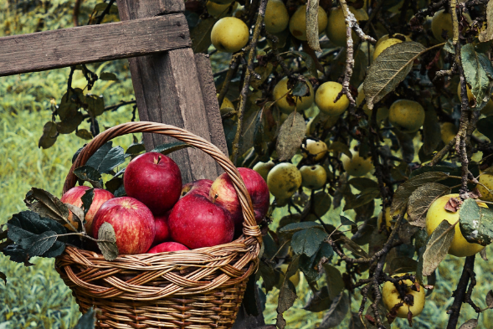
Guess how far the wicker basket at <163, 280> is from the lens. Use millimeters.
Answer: Around 1285mm
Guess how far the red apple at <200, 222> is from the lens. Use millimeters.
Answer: Around 1361mm
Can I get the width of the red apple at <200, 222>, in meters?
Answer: Around 0.079m
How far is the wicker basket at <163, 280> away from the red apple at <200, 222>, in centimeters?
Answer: Around 10.2cm
